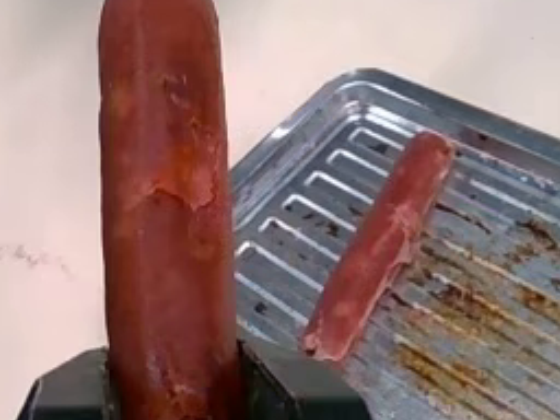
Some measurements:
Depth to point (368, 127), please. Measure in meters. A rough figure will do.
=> Estimated at 0.31 meters.
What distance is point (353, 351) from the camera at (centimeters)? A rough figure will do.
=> Point (353, 351) sits about 26 centimeters away.
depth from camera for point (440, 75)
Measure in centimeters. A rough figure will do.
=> I'd estimate 32 centimeters.
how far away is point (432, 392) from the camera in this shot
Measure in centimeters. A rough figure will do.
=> Approximately 25 centimeters.
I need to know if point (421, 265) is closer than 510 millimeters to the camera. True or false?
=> true
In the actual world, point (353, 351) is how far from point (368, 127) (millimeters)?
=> About 85 millimeters apart.
